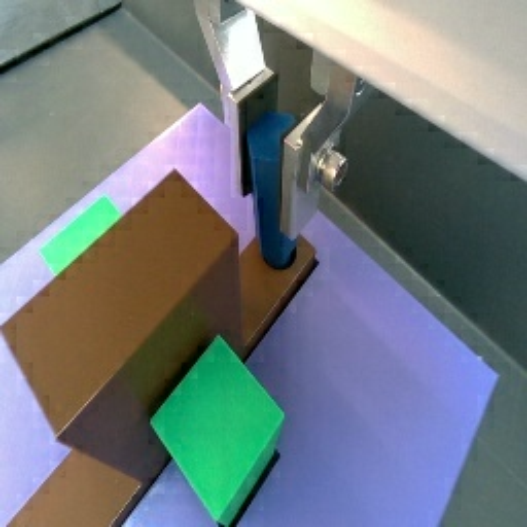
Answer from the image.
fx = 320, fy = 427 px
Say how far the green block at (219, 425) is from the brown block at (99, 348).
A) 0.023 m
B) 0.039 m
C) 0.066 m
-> B) 0.039 m
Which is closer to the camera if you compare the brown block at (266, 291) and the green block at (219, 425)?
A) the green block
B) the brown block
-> A) the green block
